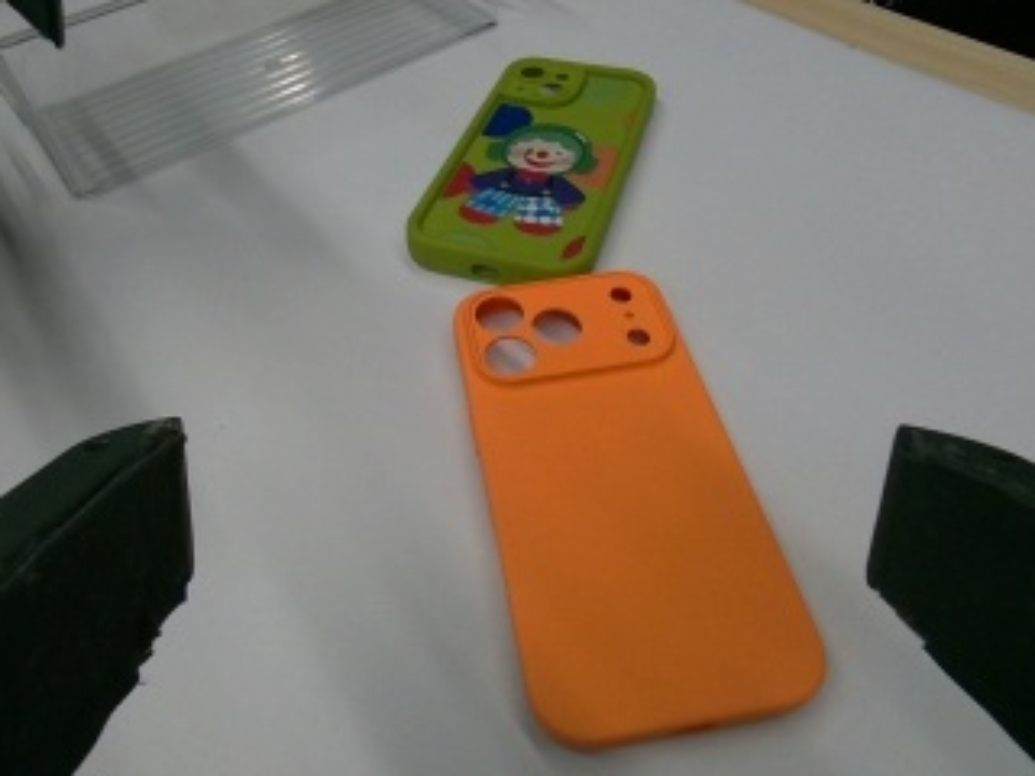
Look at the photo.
object width the orange case (m) = 0.073
